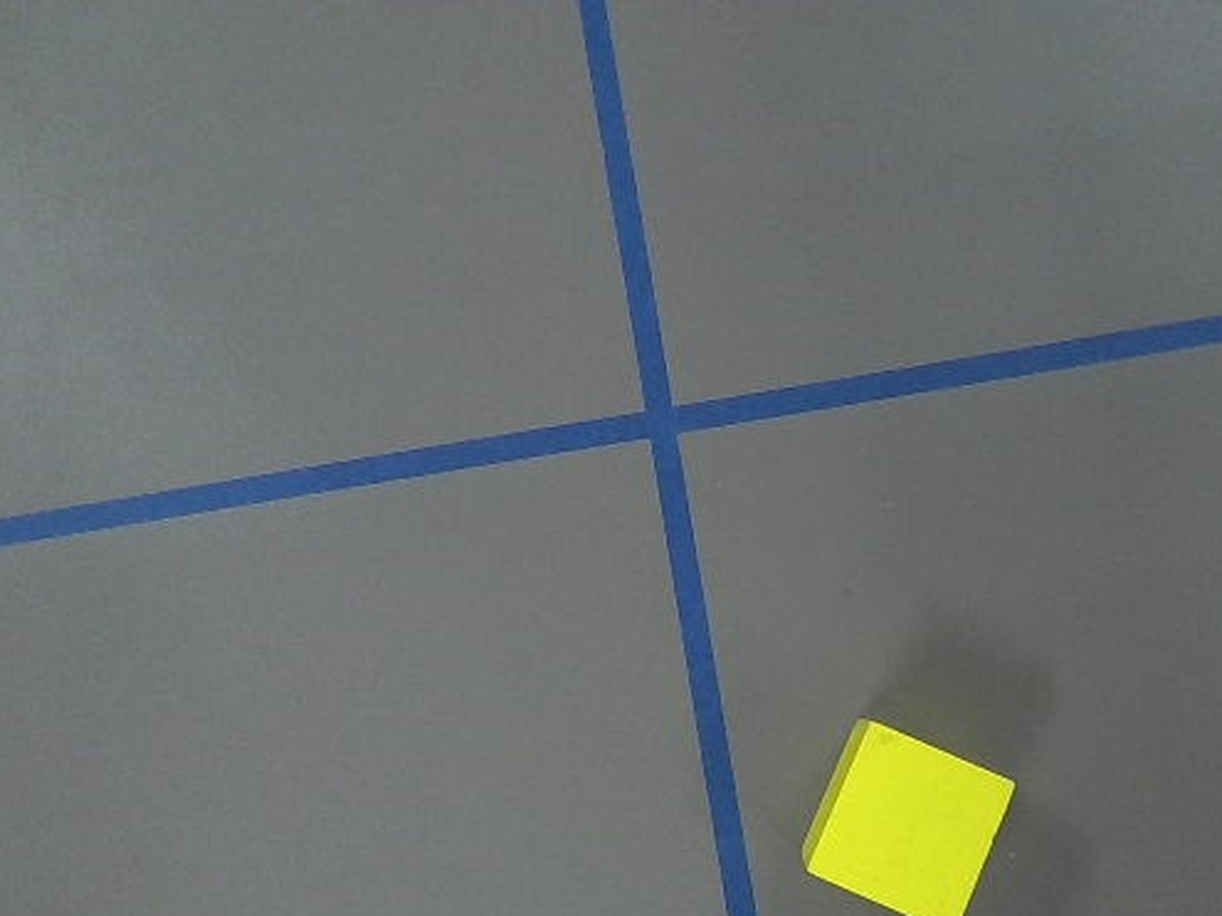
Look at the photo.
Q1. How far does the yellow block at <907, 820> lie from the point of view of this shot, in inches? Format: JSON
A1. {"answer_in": 14.2}

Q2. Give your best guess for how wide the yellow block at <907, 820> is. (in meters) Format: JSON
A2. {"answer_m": 0.052}

